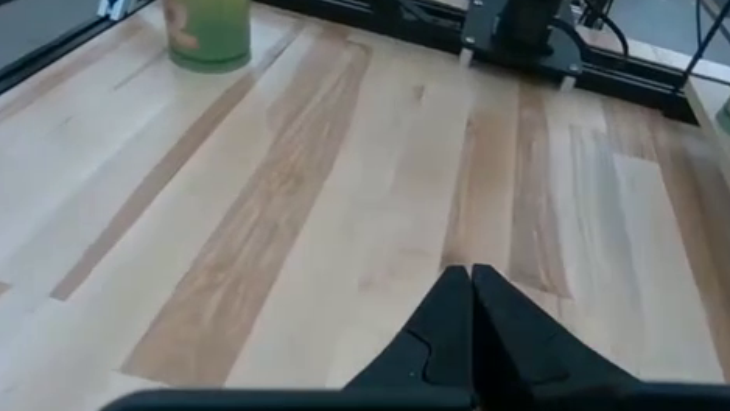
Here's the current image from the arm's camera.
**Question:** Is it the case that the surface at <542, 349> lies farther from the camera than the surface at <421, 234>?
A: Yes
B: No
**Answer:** B

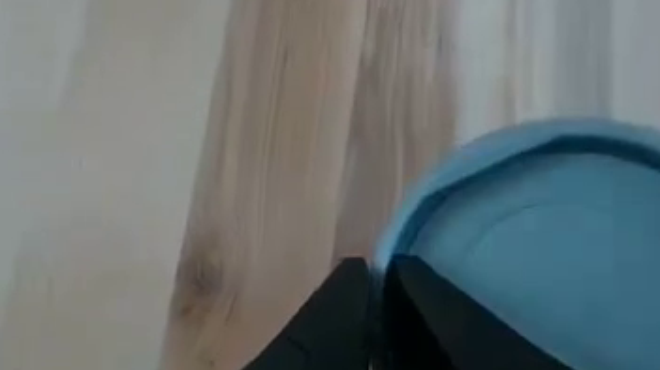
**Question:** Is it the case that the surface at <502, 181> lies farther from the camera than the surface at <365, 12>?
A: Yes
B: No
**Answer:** B

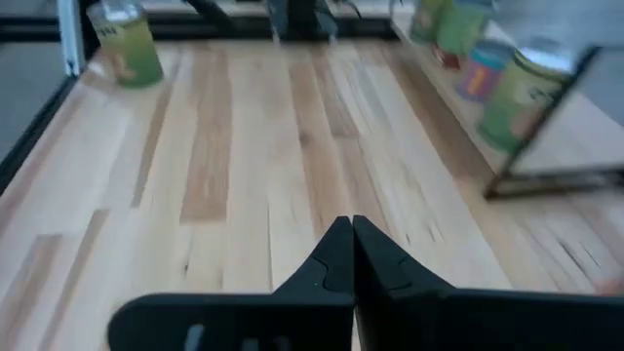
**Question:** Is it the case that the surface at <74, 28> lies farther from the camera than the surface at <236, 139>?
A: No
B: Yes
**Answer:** B

